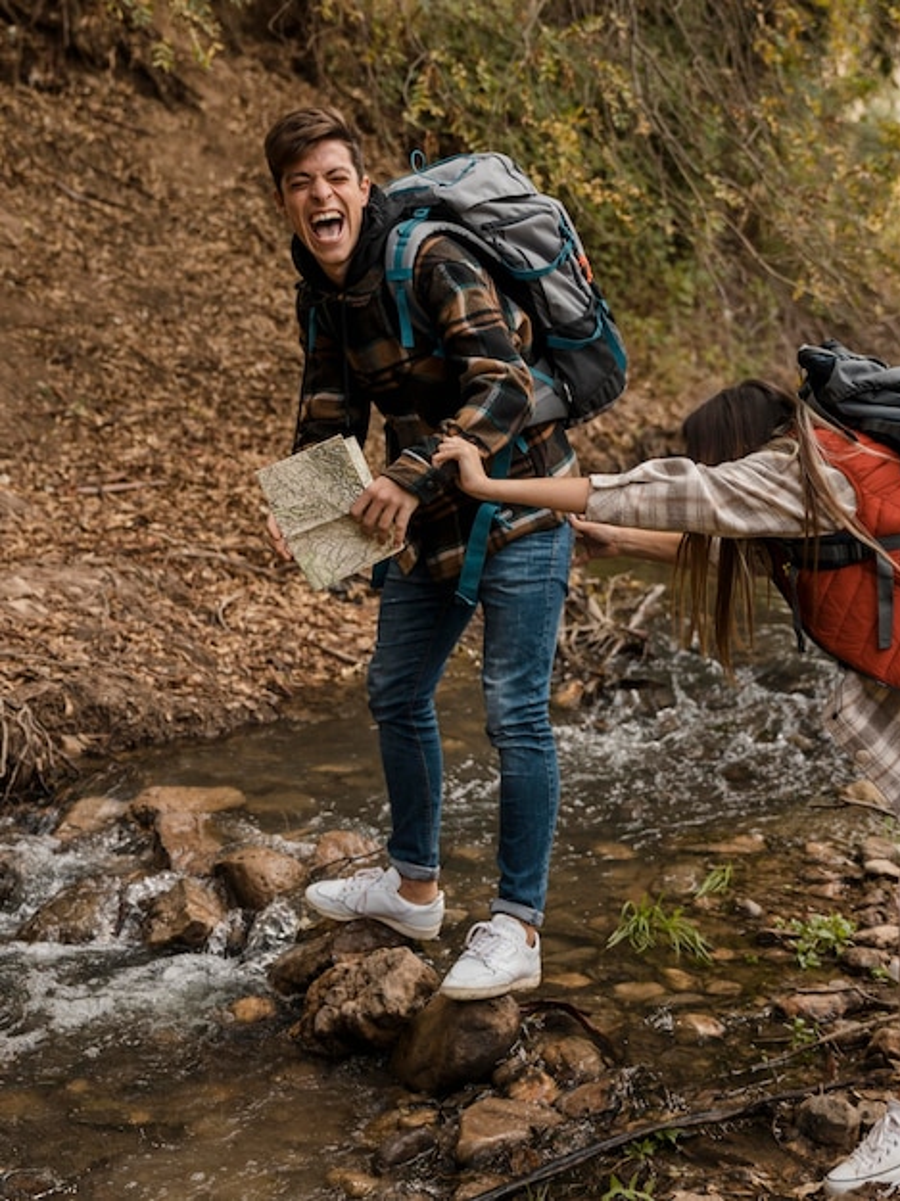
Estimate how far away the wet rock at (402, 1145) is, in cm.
305.1
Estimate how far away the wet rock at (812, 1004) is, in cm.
362.7
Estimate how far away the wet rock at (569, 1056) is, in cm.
335.0
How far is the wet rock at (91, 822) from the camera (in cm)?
471.5
